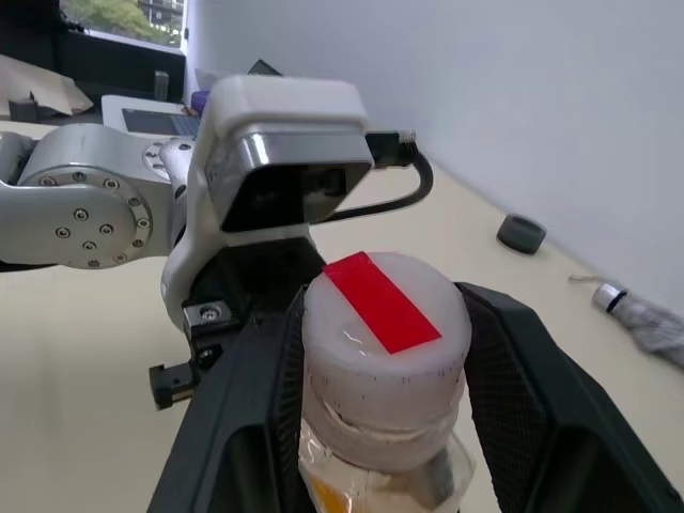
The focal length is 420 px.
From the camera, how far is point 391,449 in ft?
0.295

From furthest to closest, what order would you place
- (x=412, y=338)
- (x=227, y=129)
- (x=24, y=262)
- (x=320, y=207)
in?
(x=24, y=262)
(x=320, y=207)
(x=227, y=129)
(x=412, y=338)

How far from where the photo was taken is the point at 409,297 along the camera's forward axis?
9.2cm

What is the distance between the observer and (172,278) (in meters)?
0.167

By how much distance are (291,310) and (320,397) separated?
0.021 metres

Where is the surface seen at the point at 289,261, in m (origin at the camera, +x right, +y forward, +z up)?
(-0.018, 0.157, -0.002)

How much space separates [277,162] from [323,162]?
14mm

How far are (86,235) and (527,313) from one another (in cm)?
19.4

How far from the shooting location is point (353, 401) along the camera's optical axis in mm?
83

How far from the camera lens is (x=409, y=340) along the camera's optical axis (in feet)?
0.272

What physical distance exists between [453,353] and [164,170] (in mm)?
173

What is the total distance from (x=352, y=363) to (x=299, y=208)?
0.074m

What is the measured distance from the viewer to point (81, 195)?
0.600 ft

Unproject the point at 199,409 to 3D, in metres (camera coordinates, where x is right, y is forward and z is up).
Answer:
(-0.021, 0.062, -0.023)

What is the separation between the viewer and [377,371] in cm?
7.9

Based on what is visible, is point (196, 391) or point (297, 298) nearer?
point (196, 391)

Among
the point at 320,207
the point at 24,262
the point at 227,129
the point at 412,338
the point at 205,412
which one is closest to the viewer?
the point at 205,412

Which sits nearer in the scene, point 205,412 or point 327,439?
point 205,412

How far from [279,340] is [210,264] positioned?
97 mm

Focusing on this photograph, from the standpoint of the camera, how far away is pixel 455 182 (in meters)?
0.844

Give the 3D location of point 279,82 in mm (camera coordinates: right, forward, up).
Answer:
(-17, 120, 50)

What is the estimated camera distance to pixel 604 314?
54.3cm

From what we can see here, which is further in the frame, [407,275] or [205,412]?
[407,275]
